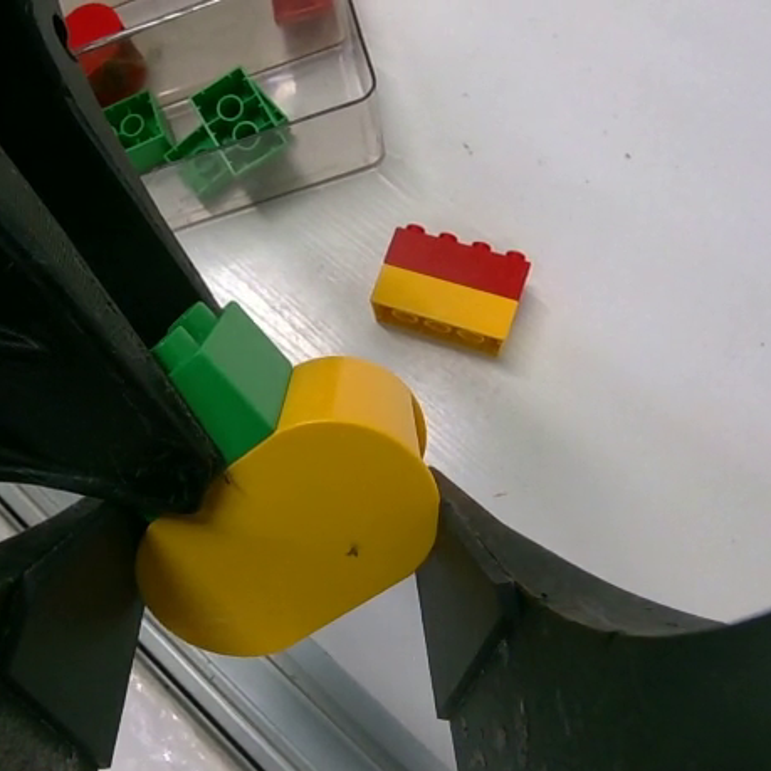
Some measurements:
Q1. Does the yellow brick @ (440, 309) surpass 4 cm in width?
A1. no

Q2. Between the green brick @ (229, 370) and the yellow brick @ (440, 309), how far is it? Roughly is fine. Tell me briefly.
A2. I get 20 cm.

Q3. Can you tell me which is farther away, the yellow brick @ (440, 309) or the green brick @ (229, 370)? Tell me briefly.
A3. It would be the yellow brick.

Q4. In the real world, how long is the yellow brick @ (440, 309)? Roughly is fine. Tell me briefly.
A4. Looks like 6 cm.

